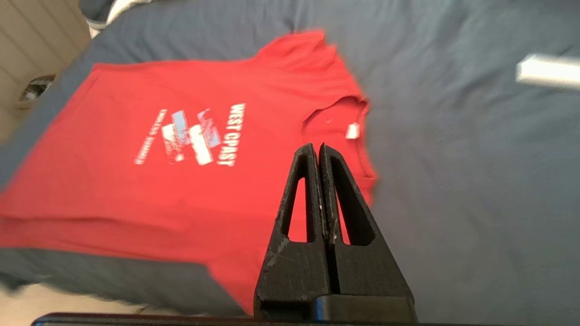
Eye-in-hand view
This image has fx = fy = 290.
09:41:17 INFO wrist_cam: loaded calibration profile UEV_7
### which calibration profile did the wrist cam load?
UEV_7

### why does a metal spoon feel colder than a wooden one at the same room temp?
Metal conducts heat away from your hand faster than wood does.

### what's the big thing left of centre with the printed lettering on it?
It's a red T-shirt laid out flat.

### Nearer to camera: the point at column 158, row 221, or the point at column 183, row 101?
It's the point at column 158, row 221.

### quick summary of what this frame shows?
A red T-shirt is spread out on a dark blue-grey fabric surface, with a black two-finger gripper reaching in from the bottom.

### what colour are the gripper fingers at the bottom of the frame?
The gripper fingers are black.

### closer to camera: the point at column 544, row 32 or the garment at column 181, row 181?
Going with the garment at column 181, row 181.

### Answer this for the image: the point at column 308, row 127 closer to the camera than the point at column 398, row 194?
No.

